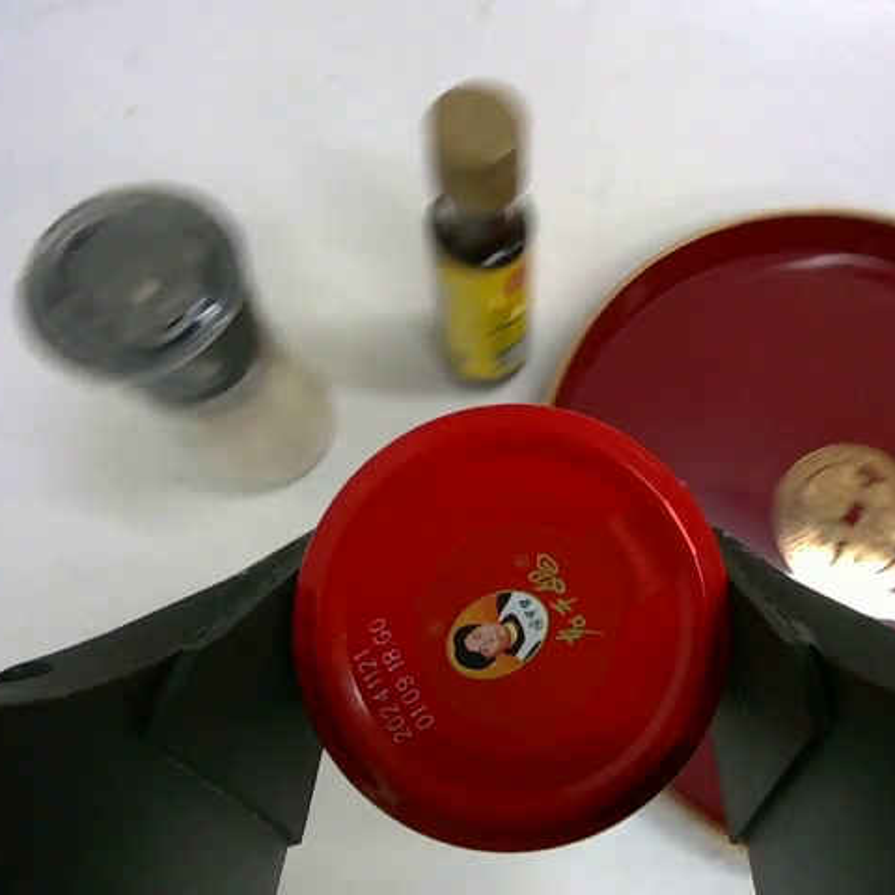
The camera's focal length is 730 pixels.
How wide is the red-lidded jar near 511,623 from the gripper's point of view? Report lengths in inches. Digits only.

2.5

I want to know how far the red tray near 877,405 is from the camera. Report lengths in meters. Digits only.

0.353

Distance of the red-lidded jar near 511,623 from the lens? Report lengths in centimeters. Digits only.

10.7

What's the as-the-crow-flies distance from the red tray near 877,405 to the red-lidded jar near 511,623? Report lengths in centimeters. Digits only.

30.1

